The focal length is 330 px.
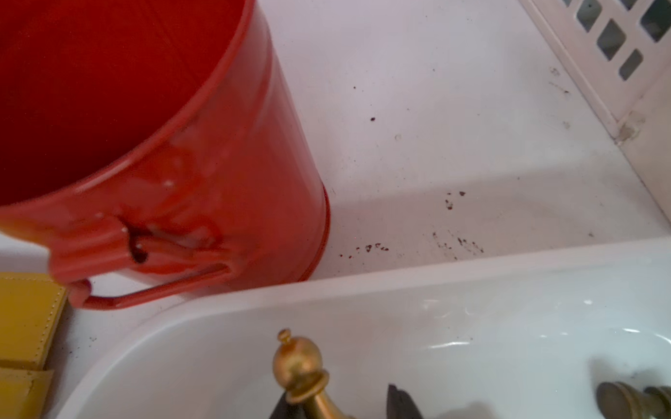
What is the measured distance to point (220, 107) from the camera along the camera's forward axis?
0.236 ft

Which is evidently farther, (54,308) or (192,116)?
(54,308)

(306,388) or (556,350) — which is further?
(556,350)

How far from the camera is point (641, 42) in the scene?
0.154m

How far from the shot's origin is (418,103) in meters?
0.198

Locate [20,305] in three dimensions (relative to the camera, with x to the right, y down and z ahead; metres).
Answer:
(-0.157, 0.045, 0.164)

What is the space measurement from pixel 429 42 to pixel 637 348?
0.190 m

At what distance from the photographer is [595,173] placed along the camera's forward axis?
16.6cm

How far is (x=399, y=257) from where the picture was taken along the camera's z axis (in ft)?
0.531

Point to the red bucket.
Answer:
(101, 90)

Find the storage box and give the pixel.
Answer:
[379, 286]

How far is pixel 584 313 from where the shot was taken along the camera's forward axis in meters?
0.132

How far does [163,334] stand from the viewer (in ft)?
0.329

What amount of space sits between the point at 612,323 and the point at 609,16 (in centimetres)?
14.4

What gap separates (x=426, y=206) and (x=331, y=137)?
6.9 centimetres

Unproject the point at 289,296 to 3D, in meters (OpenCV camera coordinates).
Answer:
(-0.014, 0.025, 0.098)

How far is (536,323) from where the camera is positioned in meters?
0.134

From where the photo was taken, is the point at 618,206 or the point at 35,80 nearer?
the point at 35,80

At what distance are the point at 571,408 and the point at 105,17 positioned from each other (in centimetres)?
21.9
